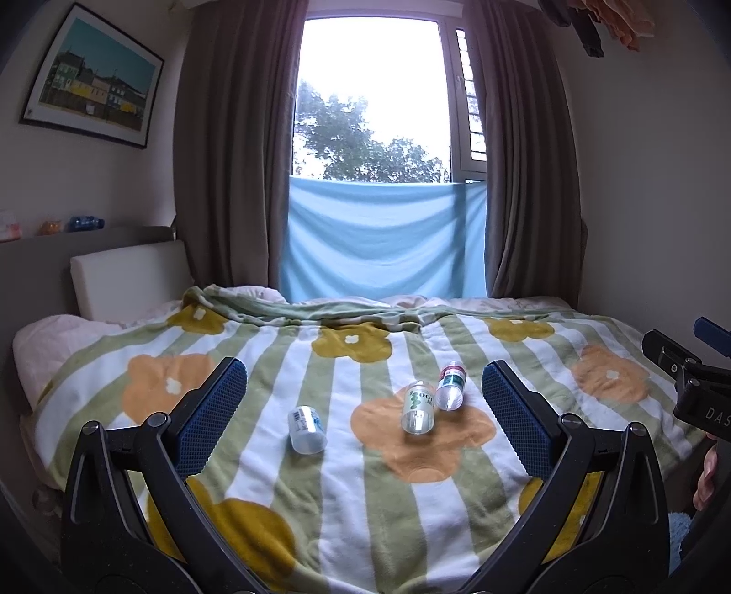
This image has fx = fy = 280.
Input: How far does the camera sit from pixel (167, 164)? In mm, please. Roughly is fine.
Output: 1083 mm
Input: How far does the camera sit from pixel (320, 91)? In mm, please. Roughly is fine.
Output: 1262 mm
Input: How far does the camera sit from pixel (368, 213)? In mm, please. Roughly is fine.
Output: 1378 mm
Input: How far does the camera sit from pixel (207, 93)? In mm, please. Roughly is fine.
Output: 1006 mm
